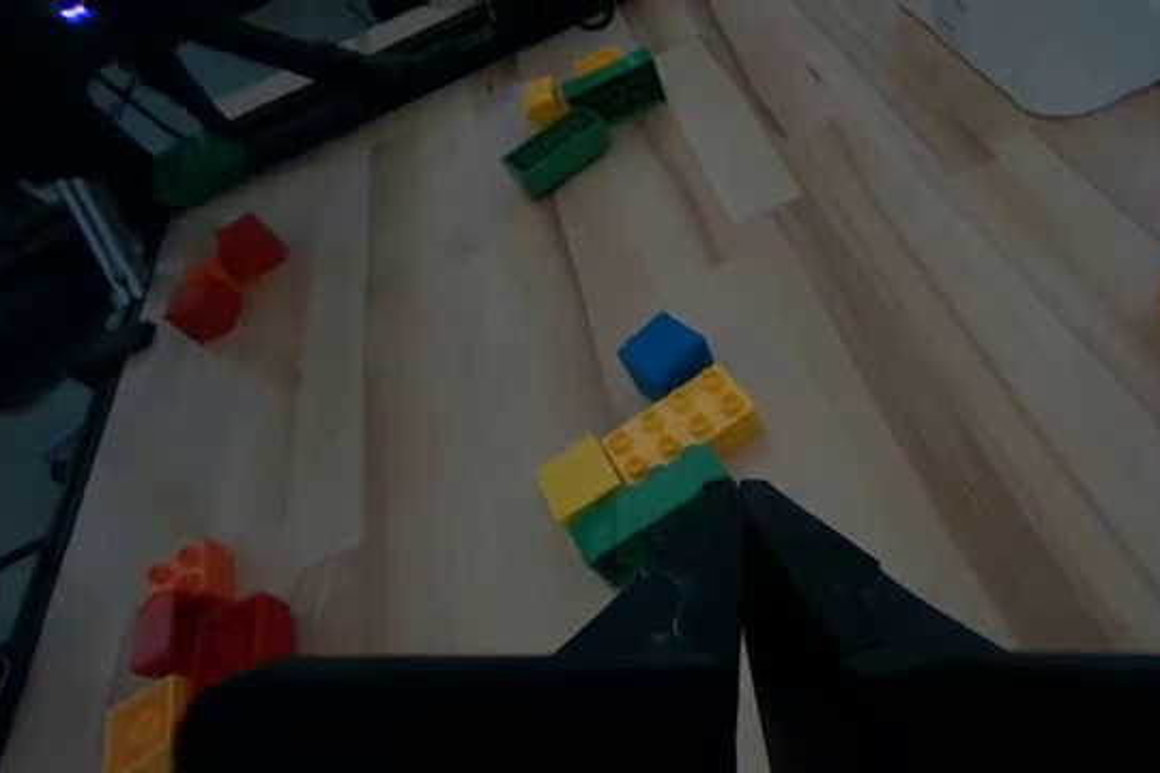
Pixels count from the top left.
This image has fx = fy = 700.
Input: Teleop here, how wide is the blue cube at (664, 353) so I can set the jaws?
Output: About 3.5 centimetres.
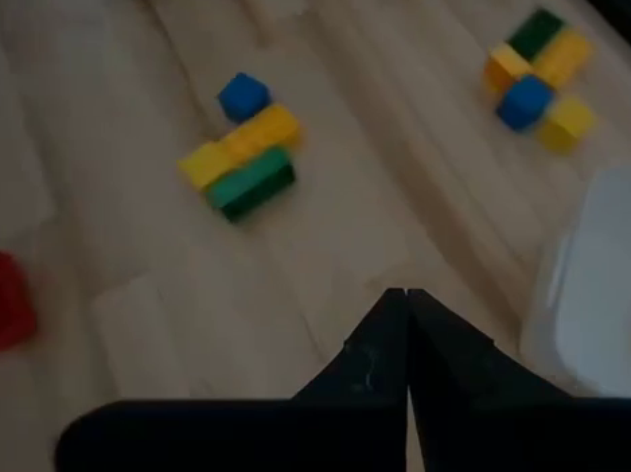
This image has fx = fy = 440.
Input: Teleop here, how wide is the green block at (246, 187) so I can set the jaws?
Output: About 3.0 centimetres.
